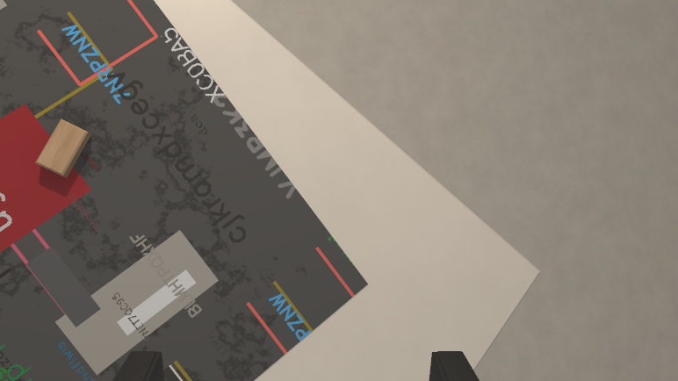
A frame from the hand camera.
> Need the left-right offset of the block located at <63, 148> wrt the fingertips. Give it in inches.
Left 6.8 inches.
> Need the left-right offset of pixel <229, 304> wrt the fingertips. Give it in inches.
Left 2.2 inches.
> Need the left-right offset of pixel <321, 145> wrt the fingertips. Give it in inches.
Right 0.7 inches.
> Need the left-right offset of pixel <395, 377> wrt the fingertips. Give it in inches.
Right 3.0 inches.
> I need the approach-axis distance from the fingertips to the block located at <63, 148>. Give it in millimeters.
About 255 millimeters.
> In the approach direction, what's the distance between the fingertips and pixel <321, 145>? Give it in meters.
About 0.304 meters.
